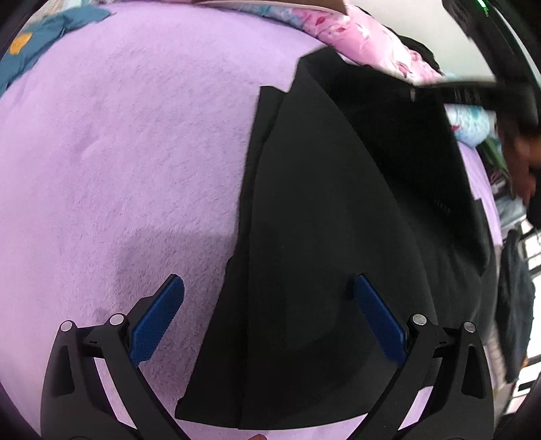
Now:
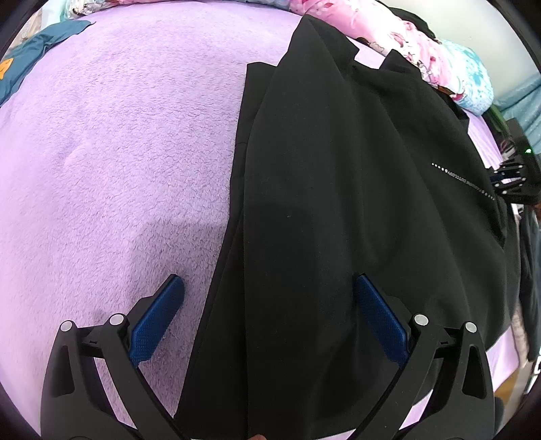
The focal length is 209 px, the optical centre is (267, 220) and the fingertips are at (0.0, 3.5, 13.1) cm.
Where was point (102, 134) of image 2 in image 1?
[123, 133]
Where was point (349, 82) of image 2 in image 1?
[355, 113]
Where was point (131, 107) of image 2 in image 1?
[152, 111]
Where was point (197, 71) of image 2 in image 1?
[214, 86]
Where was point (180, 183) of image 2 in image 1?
[197, 193]
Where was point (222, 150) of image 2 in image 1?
[233, 168]
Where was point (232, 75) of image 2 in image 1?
[245, 95]
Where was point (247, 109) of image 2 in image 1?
[258, 132]
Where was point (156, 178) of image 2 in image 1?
[175, 184]
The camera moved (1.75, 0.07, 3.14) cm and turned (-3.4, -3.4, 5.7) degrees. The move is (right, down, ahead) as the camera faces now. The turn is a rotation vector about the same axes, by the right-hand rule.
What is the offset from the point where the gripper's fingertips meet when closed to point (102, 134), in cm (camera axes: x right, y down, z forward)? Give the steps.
Match in image 1: (123, 133)
Lens distortion: too large to triangulate
Depth ≈ 14.5 cm
Right of the camera ≈ -16.3 cm
Down from the camera ≈ -8.5 cm
Offset = (right, down, depth) - fingertips = (-16.3, -8.5, 14.5) - (0.0, 3.5, 13.1) = (-16.3, -12.0, 1.4) cm
Between the fingers? no
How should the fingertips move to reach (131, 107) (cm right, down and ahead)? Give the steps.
Match in image 1: (152, 111)
Lens distortion: too large to triangulate
Depth ≈ 16.1 cm
Right of the camera ≈ -14.3 cm
Down from the camera ≈ -11.8 cm
Offset = (right, down, depth) - fingertips = (-14.3, -11.8, 16.1) - (0.0, 3.5, 13.1) = (-14.3, -15.3, 3.0) cm
Between the fingers? no
